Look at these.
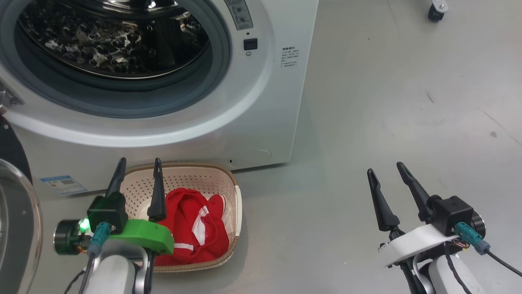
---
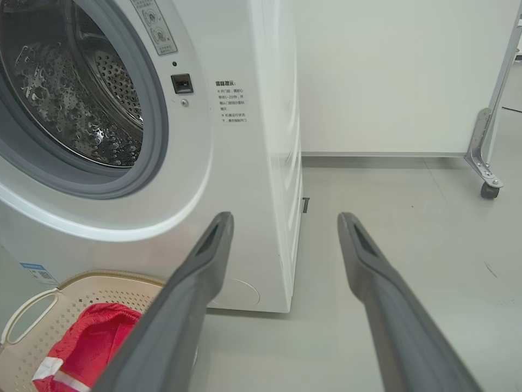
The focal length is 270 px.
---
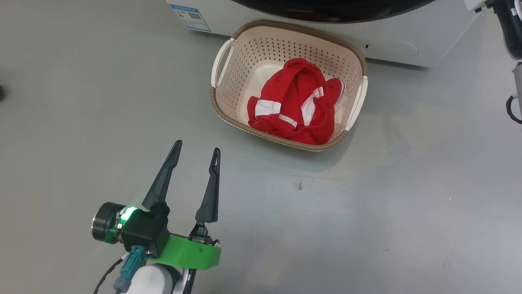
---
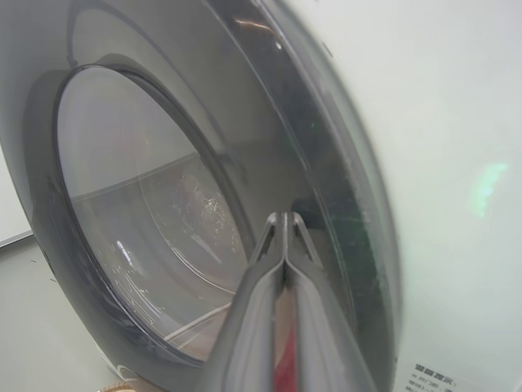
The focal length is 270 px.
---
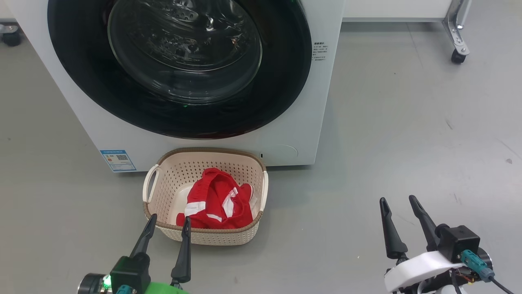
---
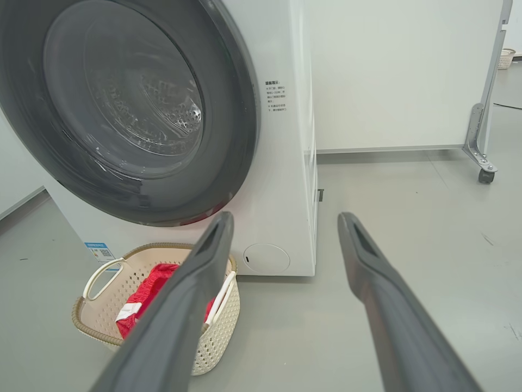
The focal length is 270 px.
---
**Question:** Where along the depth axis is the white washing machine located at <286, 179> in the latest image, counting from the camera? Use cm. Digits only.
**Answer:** 47.2

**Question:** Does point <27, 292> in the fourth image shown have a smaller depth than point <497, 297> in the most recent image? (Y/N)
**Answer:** N

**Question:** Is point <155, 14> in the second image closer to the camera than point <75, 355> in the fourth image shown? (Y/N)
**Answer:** Y

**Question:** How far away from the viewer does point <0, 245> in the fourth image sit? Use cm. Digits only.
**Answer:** 91.5

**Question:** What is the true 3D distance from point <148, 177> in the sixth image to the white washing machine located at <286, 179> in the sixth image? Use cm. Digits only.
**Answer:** 26.3

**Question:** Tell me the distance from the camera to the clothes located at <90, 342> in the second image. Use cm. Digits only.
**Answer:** 39.9

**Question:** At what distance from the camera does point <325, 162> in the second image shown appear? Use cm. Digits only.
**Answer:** 103.0

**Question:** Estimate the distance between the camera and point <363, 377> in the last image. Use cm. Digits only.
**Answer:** 44.3

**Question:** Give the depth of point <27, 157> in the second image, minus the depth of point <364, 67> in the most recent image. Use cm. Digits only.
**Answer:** -44.0

